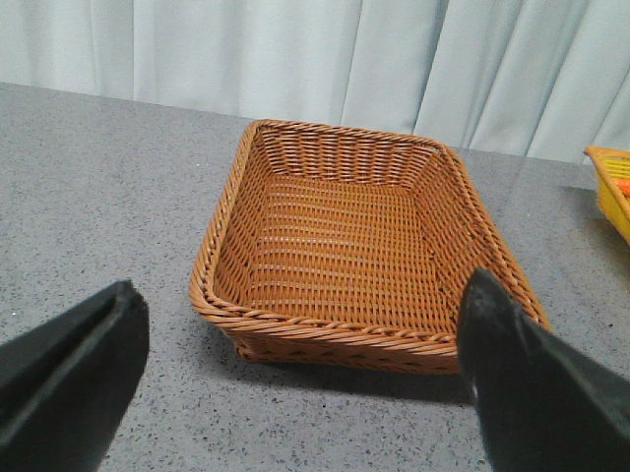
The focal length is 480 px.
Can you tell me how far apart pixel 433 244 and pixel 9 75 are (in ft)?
2.180

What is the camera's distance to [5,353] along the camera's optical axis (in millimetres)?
68

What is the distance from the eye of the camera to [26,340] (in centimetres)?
7.1

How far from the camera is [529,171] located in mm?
730

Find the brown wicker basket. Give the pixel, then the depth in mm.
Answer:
(345, 236), 484 mm

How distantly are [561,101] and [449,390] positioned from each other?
552mm

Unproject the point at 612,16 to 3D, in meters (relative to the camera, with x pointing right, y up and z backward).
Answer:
(0.406, 0.271, -0.664)

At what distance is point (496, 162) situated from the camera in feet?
2.436

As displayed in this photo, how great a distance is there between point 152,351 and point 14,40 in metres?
0.585

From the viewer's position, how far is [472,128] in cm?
75.5

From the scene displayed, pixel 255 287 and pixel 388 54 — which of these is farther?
pixel 388 54

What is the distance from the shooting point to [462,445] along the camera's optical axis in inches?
12.46

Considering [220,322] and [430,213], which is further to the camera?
[430,213]

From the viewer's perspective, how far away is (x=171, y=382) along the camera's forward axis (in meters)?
0.326

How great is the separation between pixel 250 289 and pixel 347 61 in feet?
1.396

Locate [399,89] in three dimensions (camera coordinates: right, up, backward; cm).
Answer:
(12.4, 18.5, -71.9)

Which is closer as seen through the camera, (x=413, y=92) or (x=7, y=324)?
(x=7, y=324)

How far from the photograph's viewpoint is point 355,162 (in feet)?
1.912
